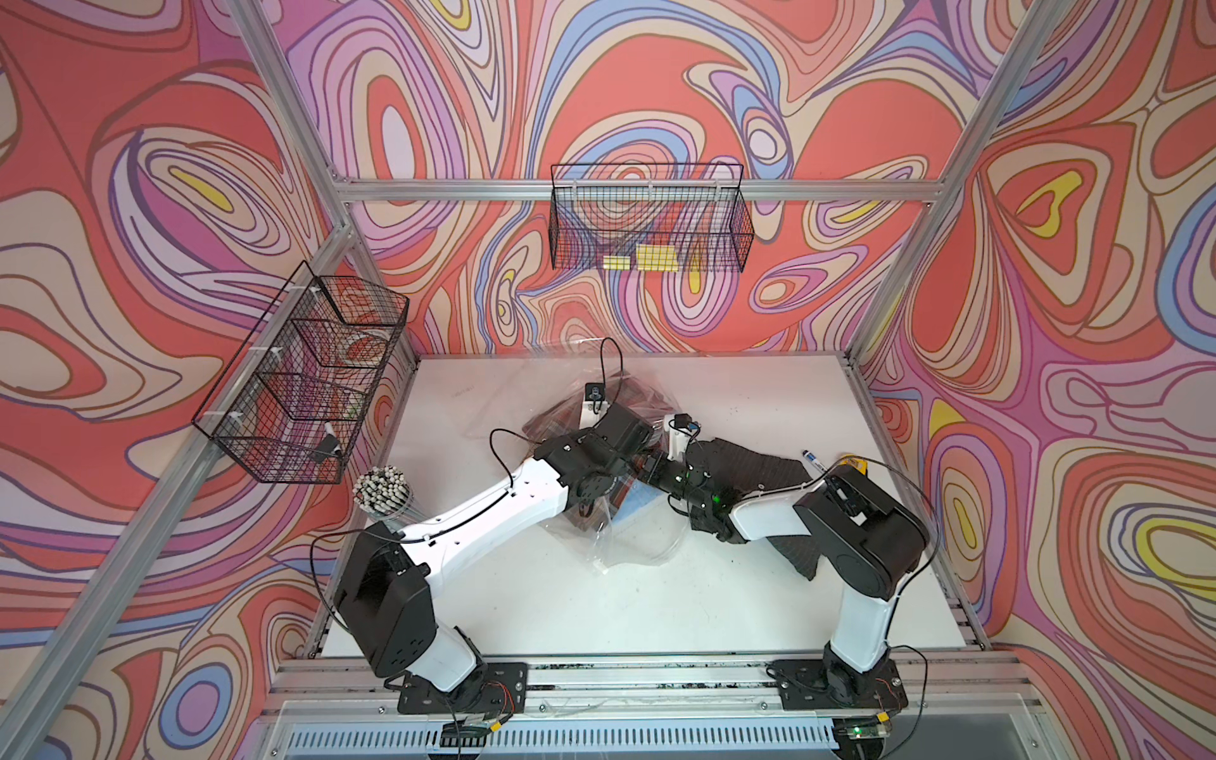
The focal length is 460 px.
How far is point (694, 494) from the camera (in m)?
0.789
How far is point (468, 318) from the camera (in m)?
1.175
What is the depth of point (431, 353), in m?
1.262
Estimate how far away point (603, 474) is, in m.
0.575
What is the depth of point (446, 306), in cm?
114.7
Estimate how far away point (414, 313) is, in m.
1.156
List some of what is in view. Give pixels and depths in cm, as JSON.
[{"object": "bundle of white sticks", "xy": [379, 489], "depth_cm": 77.3}]
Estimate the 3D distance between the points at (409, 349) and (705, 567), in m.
0.904
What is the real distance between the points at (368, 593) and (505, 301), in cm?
80.9
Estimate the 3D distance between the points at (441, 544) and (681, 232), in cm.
82.6
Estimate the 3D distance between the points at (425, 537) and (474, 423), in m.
0.665
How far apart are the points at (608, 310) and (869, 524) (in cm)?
80.1
